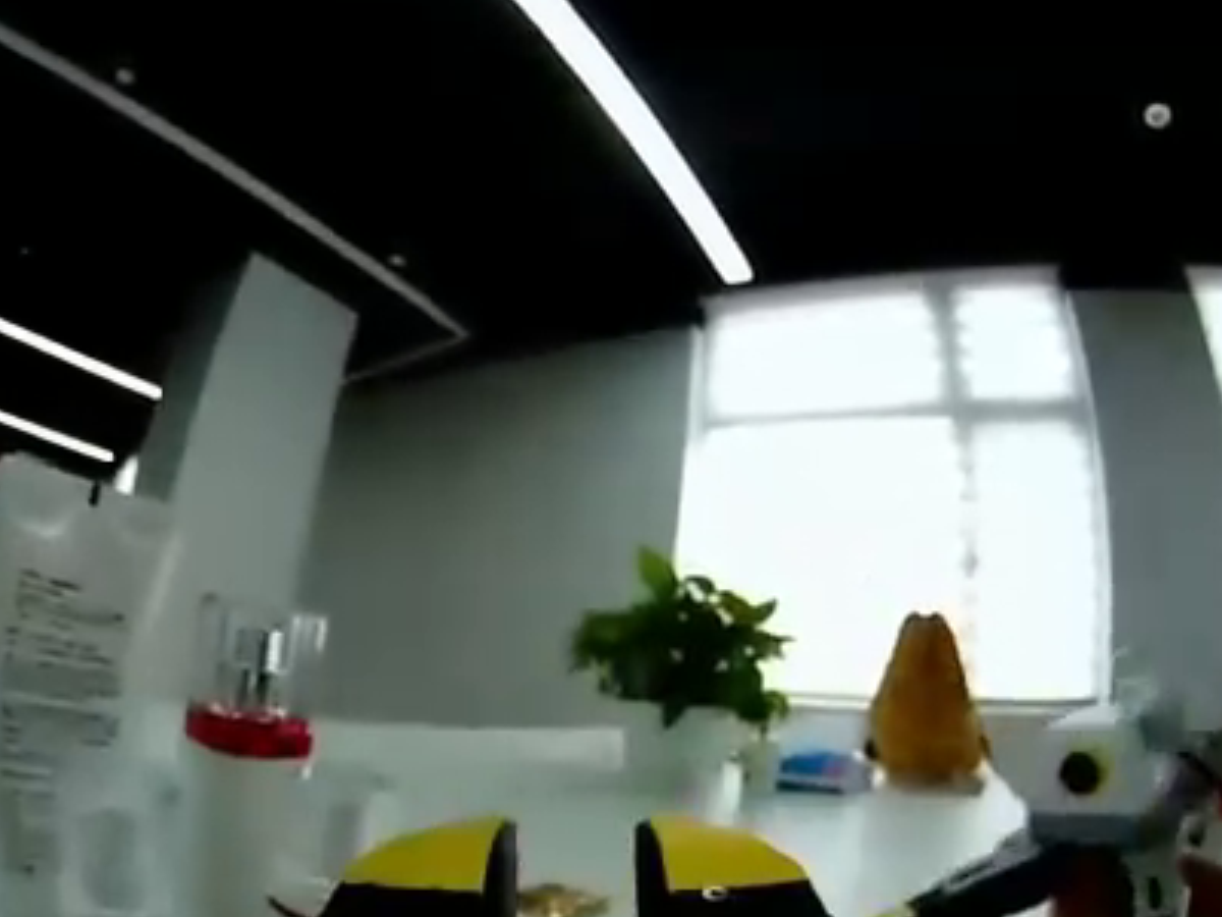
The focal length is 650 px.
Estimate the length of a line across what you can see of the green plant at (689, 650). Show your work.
Real span ≈ 29.8 cm
Opposite edges: (601, 612), (766, 684)
Span in the image = √((766 - 601)² + (684 - 612)²) = 180 px
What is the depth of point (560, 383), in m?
3.209
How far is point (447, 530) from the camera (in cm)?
327.9
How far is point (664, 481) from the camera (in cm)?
277.4
